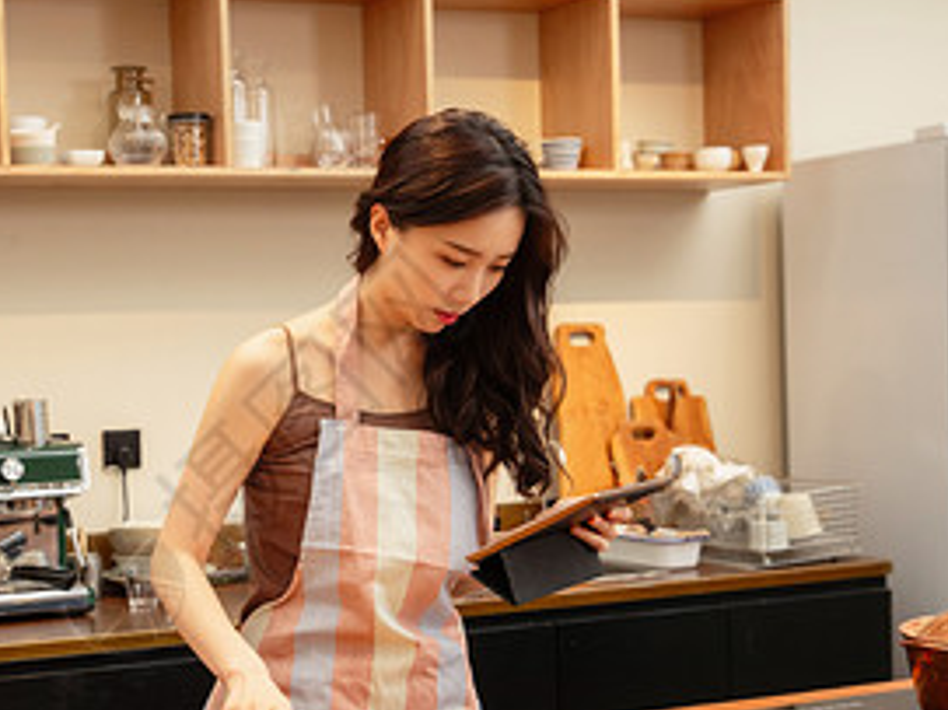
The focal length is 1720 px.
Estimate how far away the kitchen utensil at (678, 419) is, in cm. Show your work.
Edges: (632, 401), (716, 449)
True size ~ 24.7 cm
Size in pixels = sqrt((716 - 632)**2 + (449 - 401)**2) = 97 px
Distance from the camera = focal length * true size / size in pixels = 1720 * 24.7 / 97 = 438.0 cm
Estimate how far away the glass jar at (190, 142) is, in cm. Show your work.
Edges: (190, 111), (190, 167)
True size ~ 11.7 cm
Size in pixels = 167 - 111 = 56 px
Distance from the camera = focal length * true size / size in pixels = 1720 * 11.7 / 56 = 359.4 cm
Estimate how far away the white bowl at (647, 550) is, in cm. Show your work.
Edges: (604, 551), (702, 551)
True size ~ 21.9 cm
Size in pixels = 702 - 604 = 98 px
Distance from the camera = focal length * true size / size in pixels = 1720 * 21.9 / 98 = 384.4 cm
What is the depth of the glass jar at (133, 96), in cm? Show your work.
Edges: (116, 65), (116, 129)
True size ~ 13.7 cm
Size in pixels = 129 - 65 = 64 px
Distance from the camera = focal length * true size / size in pixels = 1720 * 13.7 / 64 = 368.2 cm
